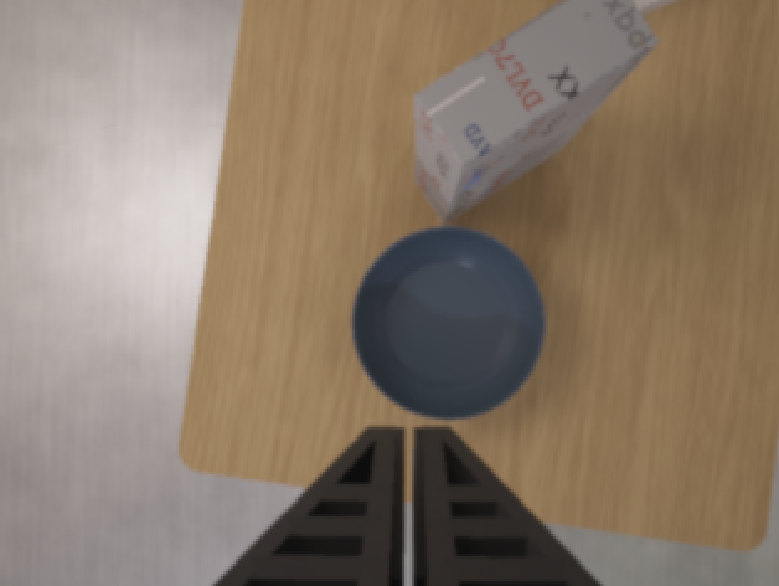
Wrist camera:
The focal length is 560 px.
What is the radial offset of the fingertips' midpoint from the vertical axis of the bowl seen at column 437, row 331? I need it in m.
0.025 m.
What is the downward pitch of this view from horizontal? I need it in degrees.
87°.
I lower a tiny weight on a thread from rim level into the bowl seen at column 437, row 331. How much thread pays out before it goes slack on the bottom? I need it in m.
0.029 m.
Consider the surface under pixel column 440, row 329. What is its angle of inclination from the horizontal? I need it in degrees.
0°.
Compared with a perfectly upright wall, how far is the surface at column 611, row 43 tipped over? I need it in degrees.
90°.
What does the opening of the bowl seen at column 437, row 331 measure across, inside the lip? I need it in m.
0.098 m.
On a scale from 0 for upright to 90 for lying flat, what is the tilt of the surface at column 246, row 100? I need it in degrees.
90°.
